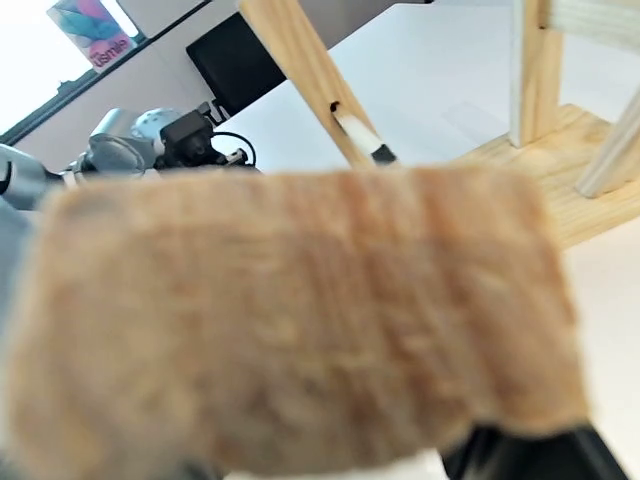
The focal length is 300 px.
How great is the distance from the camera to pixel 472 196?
0.200 feet

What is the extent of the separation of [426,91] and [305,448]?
53.6cm

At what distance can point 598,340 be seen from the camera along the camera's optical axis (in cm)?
19.6

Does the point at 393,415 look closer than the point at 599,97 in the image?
Yes

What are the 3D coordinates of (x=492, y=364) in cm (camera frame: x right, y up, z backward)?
(2.8, -1.8, -5.1)

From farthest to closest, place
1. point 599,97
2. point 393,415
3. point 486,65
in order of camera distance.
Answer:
point 486,65 > point 599,97 > point 393,415

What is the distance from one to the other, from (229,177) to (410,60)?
2.070 feet

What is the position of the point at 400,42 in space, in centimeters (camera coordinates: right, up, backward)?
(15.8, 43.9, -62.8)

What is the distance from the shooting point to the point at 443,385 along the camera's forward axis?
0.051m

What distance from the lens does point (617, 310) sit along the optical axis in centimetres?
20.0

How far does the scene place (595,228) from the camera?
240 millimetres

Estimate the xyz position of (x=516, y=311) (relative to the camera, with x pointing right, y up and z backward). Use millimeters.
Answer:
(33, -10, -52)

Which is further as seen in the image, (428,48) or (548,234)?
(428,48)

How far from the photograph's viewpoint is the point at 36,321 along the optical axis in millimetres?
50

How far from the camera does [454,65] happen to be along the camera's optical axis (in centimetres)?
48.1

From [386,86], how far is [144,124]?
400 millimetres

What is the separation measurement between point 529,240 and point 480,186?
0.046ft

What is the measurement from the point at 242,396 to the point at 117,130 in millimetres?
409

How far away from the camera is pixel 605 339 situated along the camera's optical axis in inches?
7.64

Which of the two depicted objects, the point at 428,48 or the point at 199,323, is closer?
the point at 199,323

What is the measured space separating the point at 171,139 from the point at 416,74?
0.417m

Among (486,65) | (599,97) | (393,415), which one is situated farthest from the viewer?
(486,65)

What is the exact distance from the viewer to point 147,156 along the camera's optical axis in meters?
0.353
